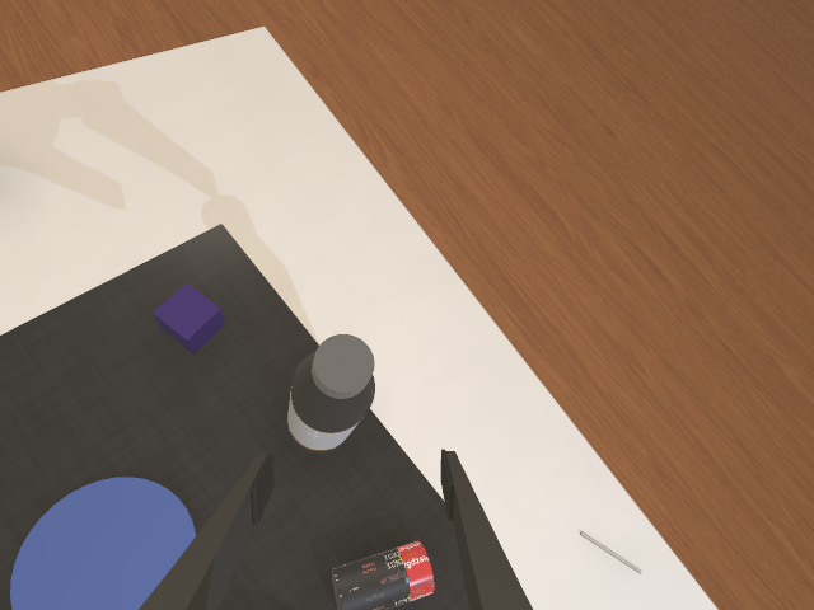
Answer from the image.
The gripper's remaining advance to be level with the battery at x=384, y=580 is 4.6 inches.
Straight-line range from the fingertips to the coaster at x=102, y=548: 9.5 inches.
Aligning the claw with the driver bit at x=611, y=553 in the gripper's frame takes 7.2 inches right and 7.0 inches down.
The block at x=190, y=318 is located 9.1 inches from the end effector's fingertips.
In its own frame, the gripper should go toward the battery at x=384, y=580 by 0.3 inches right and 5.6 inches down.
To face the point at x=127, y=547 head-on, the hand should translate 6.1 inches left and 4.8 inches down.
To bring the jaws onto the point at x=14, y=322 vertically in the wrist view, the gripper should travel 0.3 inches up.
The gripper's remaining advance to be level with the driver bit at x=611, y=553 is 7.0 inches.
